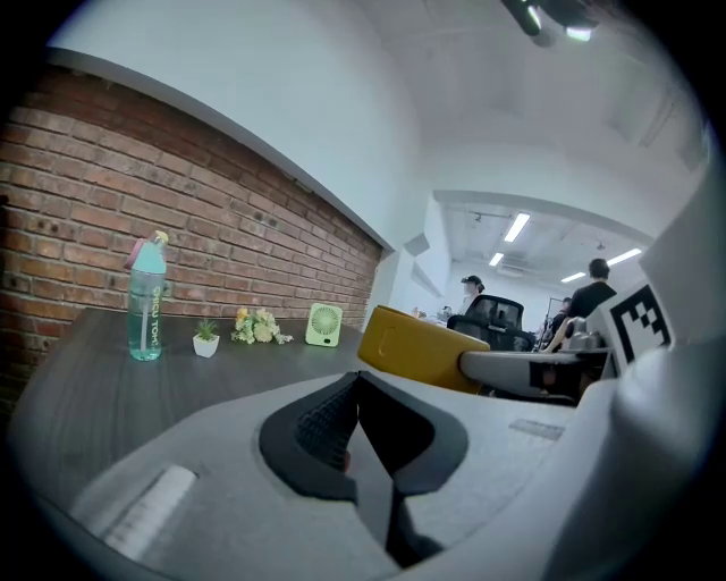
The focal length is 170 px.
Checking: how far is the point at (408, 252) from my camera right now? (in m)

1.625 meters

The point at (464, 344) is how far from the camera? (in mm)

157 millimeters

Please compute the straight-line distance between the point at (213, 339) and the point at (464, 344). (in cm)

51.6 centimeters

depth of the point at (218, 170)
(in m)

0.430 meters

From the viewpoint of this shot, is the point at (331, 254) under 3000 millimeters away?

Yes

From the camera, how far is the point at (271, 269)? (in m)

0.726 meters

